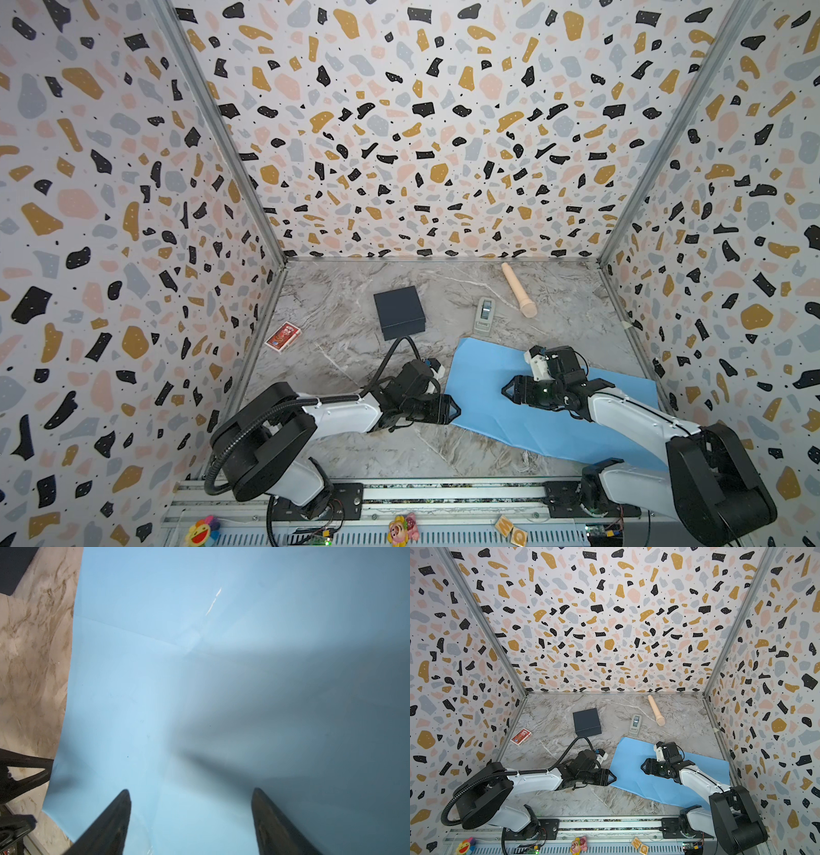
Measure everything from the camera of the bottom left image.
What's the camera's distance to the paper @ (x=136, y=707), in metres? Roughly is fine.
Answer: 0.13 m
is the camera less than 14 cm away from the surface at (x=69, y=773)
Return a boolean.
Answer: False
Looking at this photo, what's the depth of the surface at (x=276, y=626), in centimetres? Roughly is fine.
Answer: 9 cm
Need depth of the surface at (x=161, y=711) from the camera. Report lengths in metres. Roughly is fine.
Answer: 0.12 m
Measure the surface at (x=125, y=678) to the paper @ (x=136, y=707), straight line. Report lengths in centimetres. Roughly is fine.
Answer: 2 cm
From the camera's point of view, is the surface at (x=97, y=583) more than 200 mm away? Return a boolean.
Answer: False
